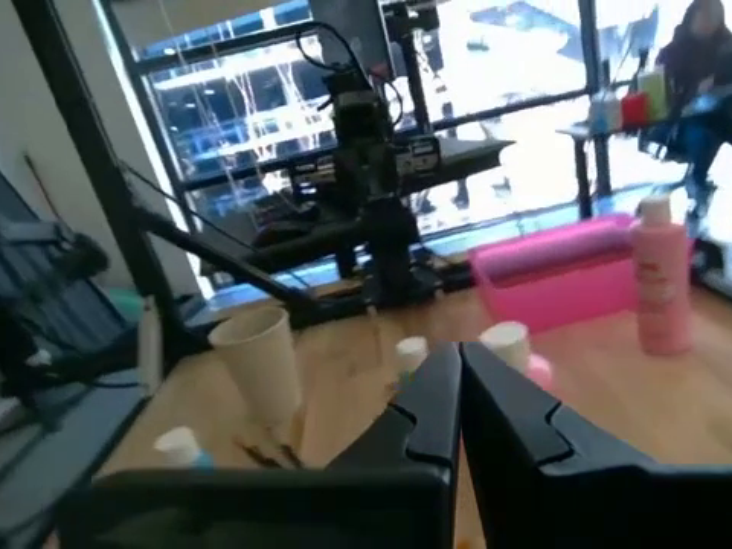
### Could you estimate how far the surface at [597, 121] is from the camera, in centimetres?
214 cm

### Range to the surface at [444, 218], in centimetres?
356 cm

### What's the depth to the surface at [356, 32], in centimetres?
117 cm

